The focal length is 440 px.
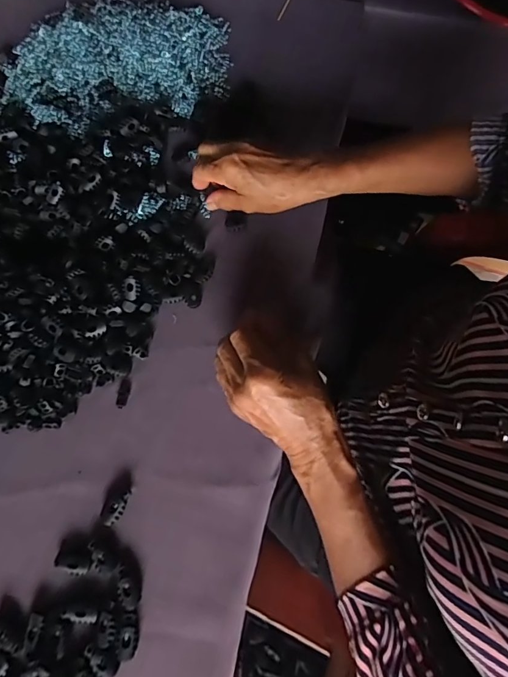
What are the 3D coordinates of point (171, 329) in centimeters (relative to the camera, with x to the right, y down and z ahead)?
(-7.8, -1.7, 42.9)

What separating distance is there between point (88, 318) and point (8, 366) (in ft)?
0.250

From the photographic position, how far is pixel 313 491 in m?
0.366

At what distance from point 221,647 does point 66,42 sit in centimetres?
60.1

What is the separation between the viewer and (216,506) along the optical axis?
1.365 feet

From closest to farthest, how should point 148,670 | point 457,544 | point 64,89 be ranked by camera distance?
1. point 457,544
2. point 148,670
3. point 64,89

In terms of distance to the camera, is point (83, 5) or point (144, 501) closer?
point (144, 501)

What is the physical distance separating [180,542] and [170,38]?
50.6cm

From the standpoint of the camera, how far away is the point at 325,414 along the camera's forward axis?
1.155 feet

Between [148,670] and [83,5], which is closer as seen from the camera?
[148,670]

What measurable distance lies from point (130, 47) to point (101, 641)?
550mm

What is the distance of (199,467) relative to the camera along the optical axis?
0.418 metres

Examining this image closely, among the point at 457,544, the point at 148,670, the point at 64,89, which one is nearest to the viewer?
the point at 457,544

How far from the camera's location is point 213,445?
41.9cm

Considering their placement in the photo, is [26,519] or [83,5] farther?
[83,5]

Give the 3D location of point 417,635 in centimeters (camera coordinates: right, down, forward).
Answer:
(10.4, 17.6, 33.8)

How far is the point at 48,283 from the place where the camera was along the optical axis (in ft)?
1.278

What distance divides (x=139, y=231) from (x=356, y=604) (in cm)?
33.5

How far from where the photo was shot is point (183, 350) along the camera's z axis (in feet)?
1.404

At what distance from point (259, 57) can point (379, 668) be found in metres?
0.565

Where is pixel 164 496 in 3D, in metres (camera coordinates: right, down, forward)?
(-0.075, 0.120, 0.417)

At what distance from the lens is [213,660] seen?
1.341 feet

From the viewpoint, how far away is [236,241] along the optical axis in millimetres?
438
